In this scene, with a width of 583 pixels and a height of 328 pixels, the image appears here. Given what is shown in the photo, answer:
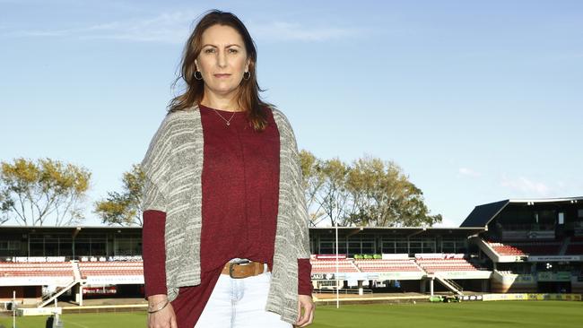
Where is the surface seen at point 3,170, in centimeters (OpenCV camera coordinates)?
(-2550, 59, 7362)

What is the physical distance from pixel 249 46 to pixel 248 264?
3.33 ft

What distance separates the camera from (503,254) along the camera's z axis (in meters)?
66.9

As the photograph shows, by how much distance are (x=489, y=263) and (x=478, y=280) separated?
1.81m

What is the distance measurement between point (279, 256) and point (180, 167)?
574 millimetres

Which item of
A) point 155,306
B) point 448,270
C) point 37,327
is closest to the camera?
point 155,306

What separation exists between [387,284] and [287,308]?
6695cm

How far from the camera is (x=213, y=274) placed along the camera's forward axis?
3439 millimetres

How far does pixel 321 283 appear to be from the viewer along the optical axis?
64.1m

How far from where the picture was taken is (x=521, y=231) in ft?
234

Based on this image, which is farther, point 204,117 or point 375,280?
point 375,280

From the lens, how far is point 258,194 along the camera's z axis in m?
3.55

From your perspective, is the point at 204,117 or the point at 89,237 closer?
the point at 204,117

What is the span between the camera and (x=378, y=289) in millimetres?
68188

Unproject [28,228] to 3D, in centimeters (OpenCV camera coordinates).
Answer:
(-1850, 457, 5850)

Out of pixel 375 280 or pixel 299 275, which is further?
pixel 375 280

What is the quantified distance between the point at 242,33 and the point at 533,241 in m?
70.2

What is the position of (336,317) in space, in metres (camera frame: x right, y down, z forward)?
(2.22, 7.52, 40.72)

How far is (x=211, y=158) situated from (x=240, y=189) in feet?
0.62

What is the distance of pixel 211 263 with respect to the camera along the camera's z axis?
3.43 metres

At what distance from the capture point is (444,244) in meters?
72.4

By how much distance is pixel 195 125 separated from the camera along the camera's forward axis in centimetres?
362

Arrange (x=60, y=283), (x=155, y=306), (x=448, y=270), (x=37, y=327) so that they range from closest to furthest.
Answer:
(x=155, y=306), (x=37, y=327), (x=60, y=283), (x=448, y=270)
